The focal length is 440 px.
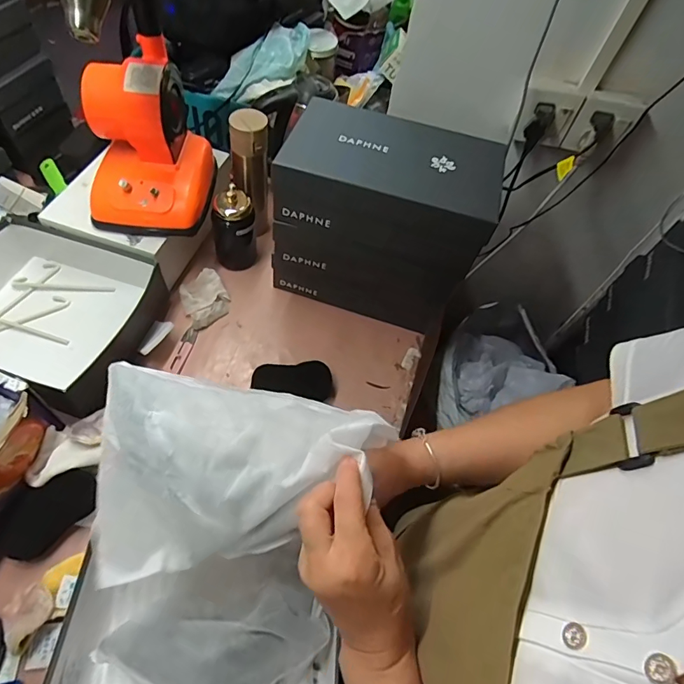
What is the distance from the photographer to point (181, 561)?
41.4cm

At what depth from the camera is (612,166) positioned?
81.4 cm

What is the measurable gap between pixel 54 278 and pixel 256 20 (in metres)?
0.670

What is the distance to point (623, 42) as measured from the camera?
29.29 inches

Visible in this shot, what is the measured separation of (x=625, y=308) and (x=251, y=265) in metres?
0.765

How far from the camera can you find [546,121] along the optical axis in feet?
2.437

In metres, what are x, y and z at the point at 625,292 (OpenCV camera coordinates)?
(0.569, -0.101, 0.959)

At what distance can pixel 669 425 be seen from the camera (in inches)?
9.70

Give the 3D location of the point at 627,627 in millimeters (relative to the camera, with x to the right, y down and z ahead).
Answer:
(126, 128, 212)

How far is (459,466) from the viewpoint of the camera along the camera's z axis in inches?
16.23

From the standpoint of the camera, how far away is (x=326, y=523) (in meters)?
0.292

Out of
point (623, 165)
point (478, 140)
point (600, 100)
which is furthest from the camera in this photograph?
point (623, 165)

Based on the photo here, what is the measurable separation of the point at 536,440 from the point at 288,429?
0.713 ft

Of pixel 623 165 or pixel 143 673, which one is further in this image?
pixel 623 165

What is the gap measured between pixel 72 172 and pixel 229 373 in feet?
1.916

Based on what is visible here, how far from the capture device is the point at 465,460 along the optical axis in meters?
0.412

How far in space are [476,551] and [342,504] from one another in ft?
0.323

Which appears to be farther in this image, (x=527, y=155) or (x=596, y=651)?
(x=527, y=155)

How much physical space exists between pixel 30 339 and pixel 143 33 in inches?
19.96

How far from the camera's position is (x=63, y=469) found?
0.549 metres

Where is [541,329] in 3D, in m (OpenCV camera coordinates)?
(0.488, -0.030, 1.152)

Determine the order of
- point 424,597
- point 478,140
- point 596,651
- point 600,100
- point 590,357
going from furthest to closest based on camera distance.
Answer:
point 590,357, point 600,100, point 478,140, point 424,597, point 596,651

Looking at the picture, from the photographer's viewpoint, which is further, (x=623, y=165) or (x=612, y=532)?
(x=623, y=165)
